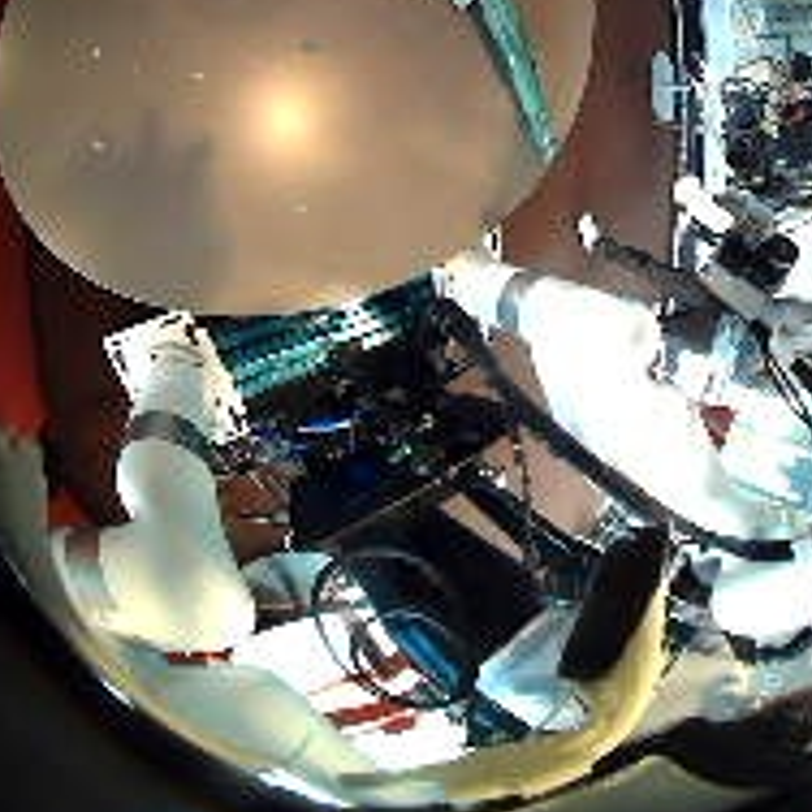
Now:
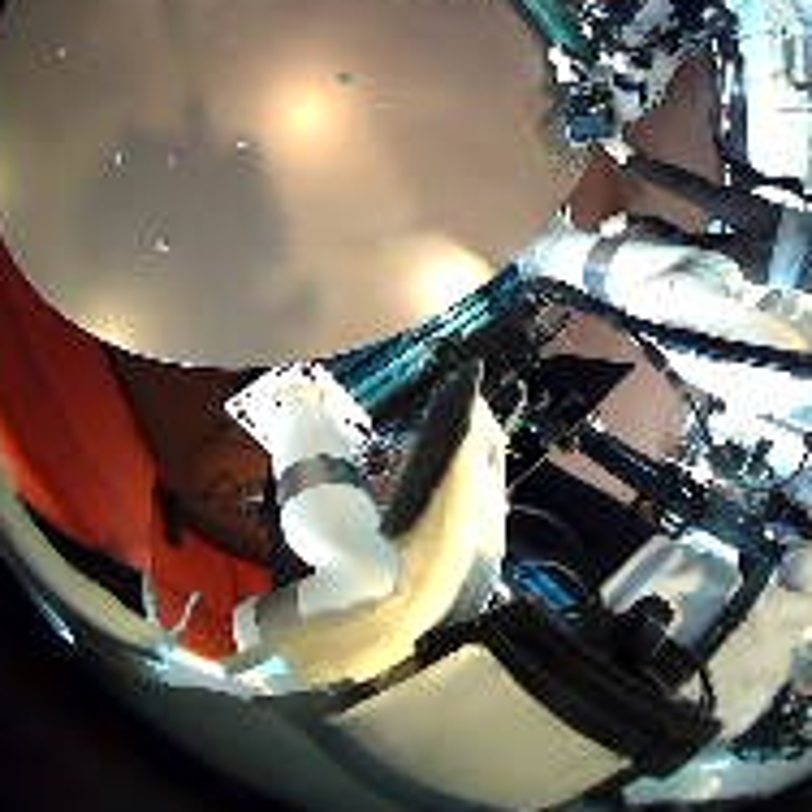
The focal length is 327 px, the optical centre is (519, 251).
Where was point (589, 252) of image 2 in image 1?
[505, 285]
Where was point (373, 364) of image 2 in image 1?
[262, 348]
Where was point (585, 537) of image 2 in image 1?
[469, 594]
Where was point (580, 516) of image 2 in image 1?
[464, 565]
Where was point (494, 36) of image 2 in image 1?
[456, 53]
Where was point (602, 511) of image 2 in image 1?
[493, 563]
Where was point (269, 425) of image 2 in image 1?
[139, 375]
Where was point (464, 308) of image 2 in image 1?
[370, 315]
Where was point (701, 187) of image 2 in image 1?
[644, 263]
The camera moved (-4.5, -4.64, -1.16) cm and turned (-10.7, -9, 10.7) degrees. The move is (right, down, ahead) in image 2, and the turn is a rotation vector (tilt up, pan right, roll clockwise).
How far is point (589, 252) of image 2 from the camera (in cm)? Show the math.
Same point in image 1: (505, 285)
Lens distortion: small
With the camera's turn undone = (505, 285) rotated by (10.7, 9, -10.7) degrees = (557, 221)
Shift in x = 557 - 589 = -32 px
Pixels from centre = 557 - 519 = 38 px
Depth = (focal length × move right - pixels from centre × move ahead) / shift = (327 × (-4.5) - 38 × (-1.16)) / (-32) = (-1471.5 - (-44.08)) / (-32) = -1427.42 / (-32) = 44.6 cm
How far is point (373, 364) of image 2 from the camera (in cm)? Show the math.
Same point in image 1: (262, 348)
Lens distortion: too large to triangulate
Depth ≈ 40.4 cm
